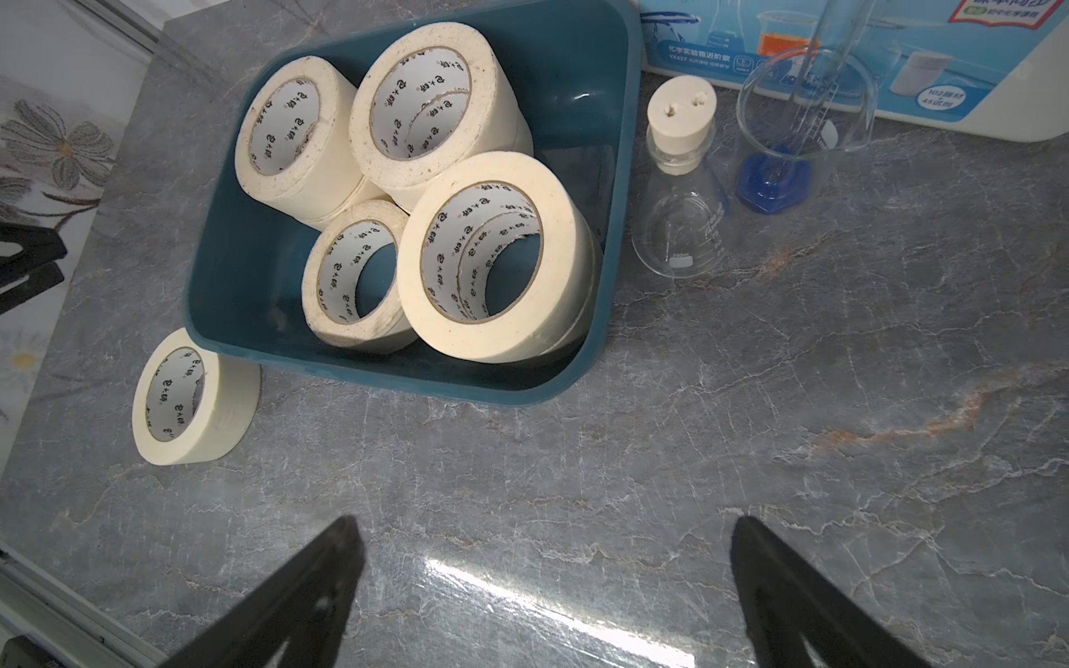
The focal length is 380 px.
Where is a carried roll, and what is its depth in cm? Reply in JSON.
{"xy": [436, 109], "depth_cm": 30.7}
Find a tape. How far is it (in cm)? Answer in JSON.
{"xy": [369, 226], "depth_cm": 31.4}
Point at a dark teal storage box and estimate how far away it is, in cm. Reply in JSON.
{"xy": [565, 45], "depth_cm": 26.7}
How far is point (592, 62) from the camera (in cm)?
27.3
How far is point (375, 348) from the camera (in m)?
0.294
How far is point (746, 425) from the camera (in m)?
0.223
